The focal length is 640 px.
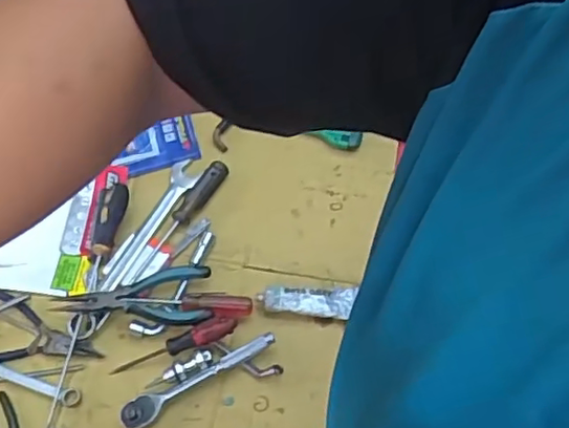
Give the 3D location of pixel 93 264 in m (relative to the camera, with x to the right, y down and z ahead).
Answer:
(-0.246, 0.066, 0.819)

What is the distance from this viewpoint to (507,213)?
247 mm

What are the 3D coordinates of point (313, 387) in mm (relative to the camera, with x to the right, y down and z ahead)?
(34, 204, 762)

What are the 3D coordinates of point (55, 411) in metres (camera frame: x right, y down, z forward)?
(-0.267, 0.230, 0.739)

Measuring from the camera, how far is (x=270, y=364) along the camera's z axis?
30.55 inches

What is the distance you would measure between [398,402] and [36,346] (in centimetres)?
59.6

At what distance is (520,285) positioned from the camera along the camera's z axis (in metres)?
0.24

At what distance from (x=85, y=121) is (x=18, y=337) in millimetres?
594

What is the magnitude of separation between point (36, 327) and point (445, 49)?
0.68 metres

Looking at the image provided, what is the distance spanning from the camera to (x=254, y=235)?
2.780ft

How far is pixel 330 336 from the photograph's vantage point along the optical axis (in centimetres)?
78.7

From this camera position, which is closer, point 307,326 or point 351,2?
point 351,2

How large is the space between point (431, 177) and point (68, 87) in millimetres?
162

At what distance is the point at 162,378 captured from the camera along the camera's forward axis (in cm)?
75.4

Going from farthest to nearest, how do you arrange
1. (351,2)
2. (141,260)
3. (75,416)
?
(141,260) → (75,416) → (351,2)

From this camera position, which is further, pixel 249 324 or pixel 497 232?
pixel 249 324

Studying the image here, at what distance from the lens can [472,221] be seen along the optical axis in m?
0.26

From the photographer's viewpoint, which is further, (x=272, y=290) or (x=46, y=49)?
(x=272, y=290)

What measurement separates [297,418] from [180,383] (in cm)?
14.0

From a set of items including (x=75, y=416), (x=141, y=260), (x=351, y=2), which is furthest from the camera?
(x=141, y=260)

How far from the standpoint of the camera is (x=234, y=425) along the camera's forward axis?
74.4cm

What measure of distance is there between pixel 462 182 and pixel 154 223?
24.87 inches

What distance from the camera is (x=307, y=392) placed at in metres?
0.76
